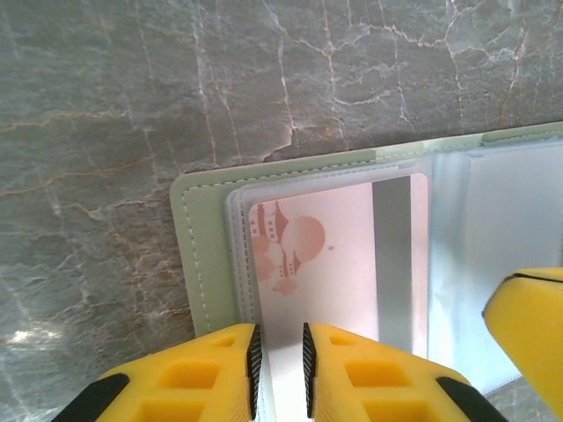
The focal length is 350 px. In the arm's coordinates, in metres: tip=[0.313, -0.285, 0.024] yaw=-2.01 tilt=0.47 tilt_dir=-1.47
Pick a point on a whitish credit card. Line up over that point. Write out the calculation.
Whitish credit card: at (334, 264)
Going straight down, the gripper lands at: (270, 325)
Error right in the picture ≈ 0.021 m
Error up in the picture ≈ 0.016 m
Picture right, in the arm's axes = (cos(yaw), sin(yaw)) = (cos(-2.01), sin(-2.01)) = (-0.425, -0.905)
Picture up, in the arm's axes = (-sin(yaw), cos(yaw)) = (0.905, -0.425)
Move = error right × picture right + error up × picture up = 0.021 × (-0.425, -0.905) + 0.016 × (0.905, -0.425) = (0.006, -0.026) m
Target = tip + move = (0.313, -0.285) + (0.006, -0.026) = (0.319, -0.311) m
Length of the move = √(0.006² + (-0.026)²) = 0.027 m
Already lined up (within 0.02 m)? 0.027 ≥ 0.02, so no
